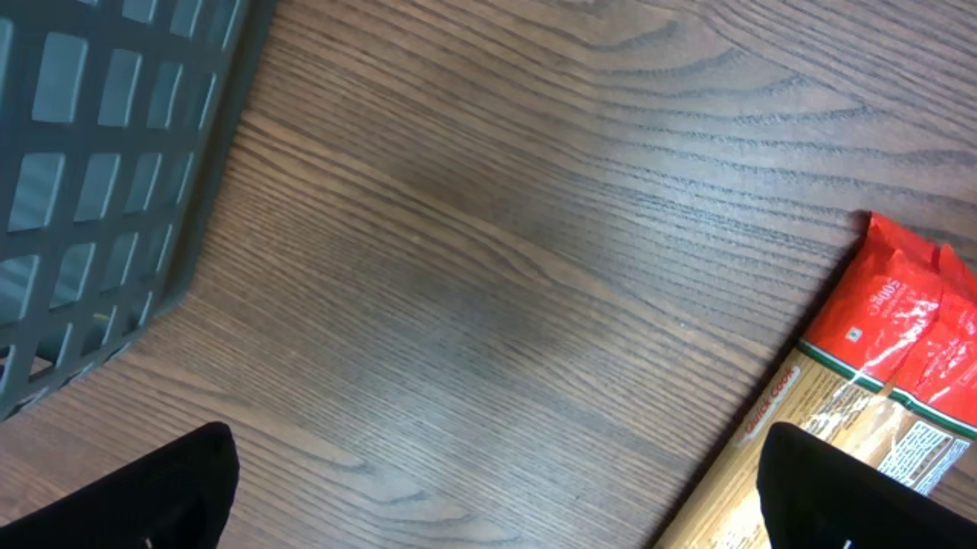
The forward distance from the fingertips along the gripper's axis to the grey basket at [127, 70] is 11 centimeters.
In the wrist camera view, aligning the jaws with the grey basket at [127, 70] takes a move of 12 centimeters to the left and 6 centimeters up.
